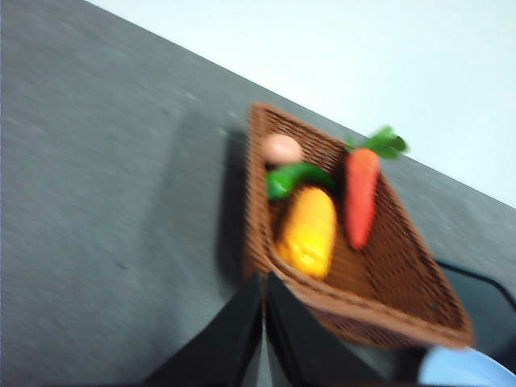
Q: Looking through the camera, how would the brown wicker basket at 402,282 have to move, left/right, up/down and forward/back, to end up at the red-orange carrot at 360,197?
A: 1.8 cm left / 8.0 cm up / 7.9 cm forward
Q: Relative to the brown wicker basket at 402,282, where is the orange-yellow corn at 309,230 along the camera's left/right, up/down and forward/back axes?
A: 9.4 cm left / 5.4 cm up / 5.3 cm back
